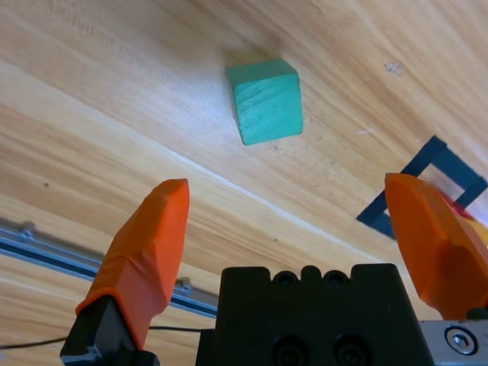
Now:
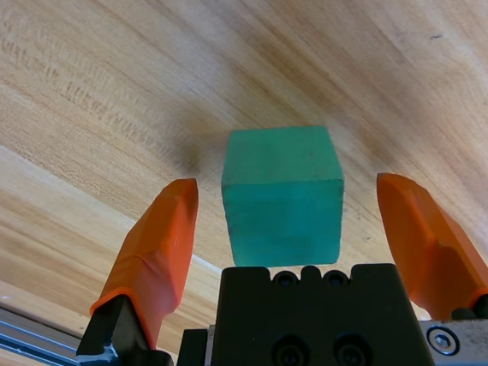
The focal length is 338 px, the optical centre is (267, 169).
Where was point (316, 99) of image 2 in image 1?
[274, 41]
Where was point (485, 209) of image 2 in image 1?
[387, 106]
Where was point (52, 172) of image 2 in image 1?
[105, 114]
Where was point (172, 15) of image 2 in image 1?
out of view
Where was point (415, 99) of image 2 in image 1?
[331, 35]
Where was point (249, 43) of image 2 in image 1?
[232, 10]
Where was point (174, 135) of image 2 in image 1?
[189, 75]
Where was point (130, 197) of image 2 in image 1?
[160, 127]
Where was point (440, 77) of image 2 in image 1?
[342, 21]
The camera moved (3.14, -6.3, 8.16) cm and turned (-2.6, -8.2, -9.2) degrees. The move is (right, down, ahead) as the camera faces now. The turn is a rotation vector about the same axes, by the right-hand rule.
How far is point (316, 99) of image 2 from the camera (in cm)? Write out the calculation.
Match in image 1: (274, 41)
Lens distortion: small
With the camera's turn undone = (274, 41) rotated by (2.6, 8.2, 9.2) degrees = (346, 28)
Disparity in y = 28 - 99 = -71 px
Pixels from centre = 28 - 169 = -141 px
Depth = (focal length × move down - pixels from centre × move ahead) / disparity = (338 × (-6.3) - (-141) × 8.16) / (-71) = (-2129.4 - (-1150.56)) / (-71) = -978.84 / (-71) = 13.8 cm
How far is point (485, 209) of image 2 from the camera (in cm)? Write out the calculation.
Match in image 1: (387, 106)
Lens distortion: small
With the camera's turn undone = (387, 106) rotated by (2.6, 8.2, 9.2) degrees = (457, 111)
Disparity in y = 111 - 209 = -98 px
Pixels from centre = 111 - 169 = -58 px
Depth = (focal length × move down - pixels from centre × move ahead) / disparity = (338 × (-6.3) - (-58) × 8.16) / (-98) = (-2129.4 - (-473.28)) / (-98) = -1656.12 / (-98) = 16.9 cm
